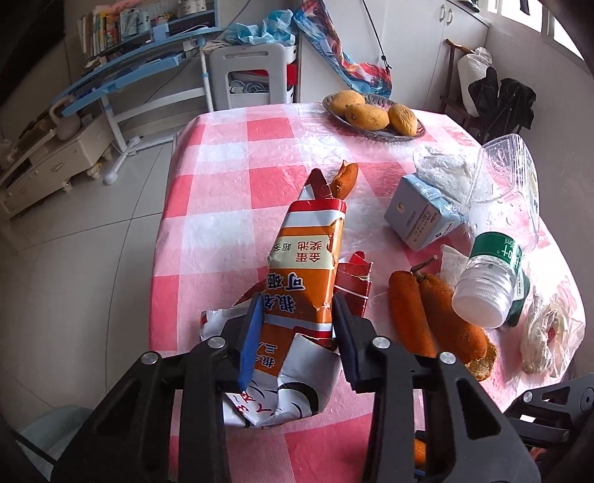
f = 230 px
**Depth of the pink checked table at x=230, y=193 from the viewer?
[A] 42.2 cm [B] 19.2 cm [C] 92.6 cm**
[B] 19.2 cm

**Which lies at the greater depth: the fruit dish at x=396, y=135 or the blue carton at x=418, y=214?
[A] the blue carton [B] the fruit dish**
[B] the fruit dish

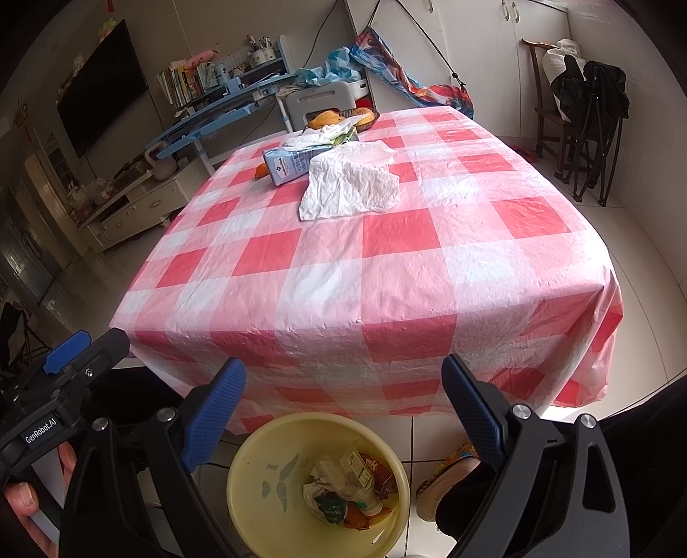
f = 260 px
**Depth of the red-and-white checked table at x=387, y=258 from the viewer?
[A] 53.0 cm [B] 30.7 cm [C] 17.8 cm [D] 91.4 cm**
[C] 17.8 cm

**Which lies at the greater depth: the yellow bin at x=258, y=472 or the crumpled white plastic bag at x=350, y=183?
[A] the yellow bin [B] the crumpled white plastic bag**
[A] the yellow bin

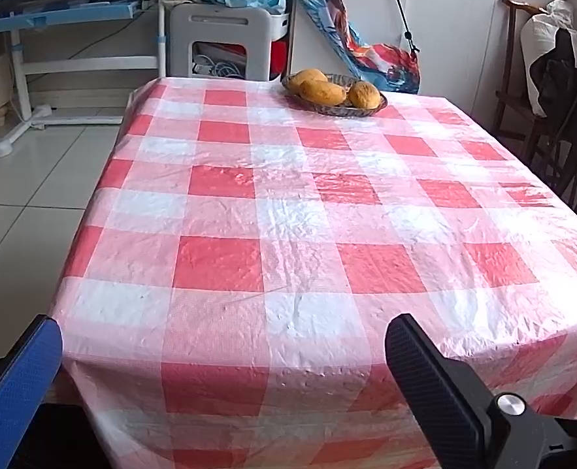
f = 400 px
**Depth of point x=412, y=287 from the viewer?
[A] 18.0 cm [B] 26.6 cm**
[B] 26.6 cm

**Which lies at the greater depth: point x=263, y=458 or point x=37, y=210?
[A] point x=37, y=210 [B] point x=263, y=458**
[A] point x=37, y=210

